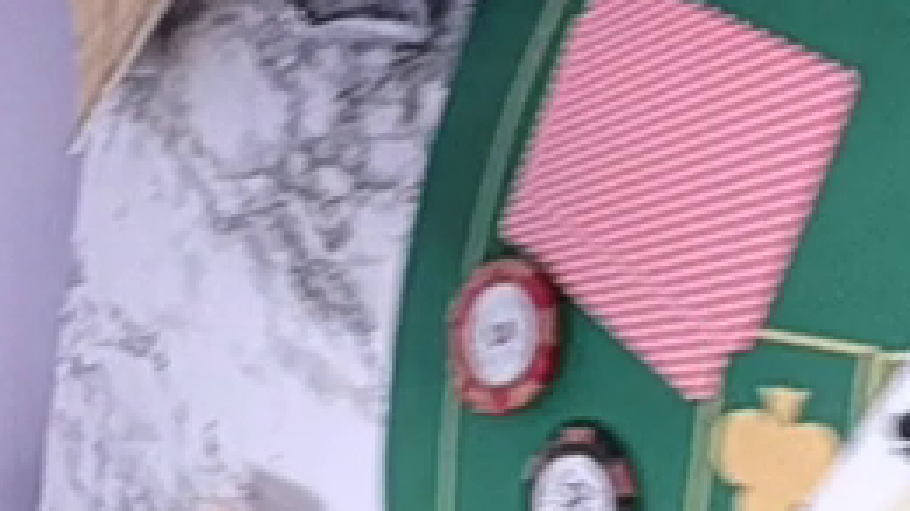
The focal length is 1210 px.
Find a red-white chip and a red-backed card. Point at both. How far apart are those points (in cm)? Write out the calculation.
Red-white chip: at (509, 306), depth ≈ 31.1 cm
Red-backed card: at (687, 127), depth ≈ 26.9 cm
Offset across the image ≈ 5.7 cm
Depth offset = 31.1 − 26.9 = 4.2 cm
Straight-line distance = √(offset across the image² + depth offset²) = √(5.7² + 4.2²) = 7.1 cm
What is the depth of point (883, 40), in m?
0.224
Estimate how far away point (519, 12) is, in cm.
32.7
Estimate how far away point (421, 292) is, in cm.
35.9
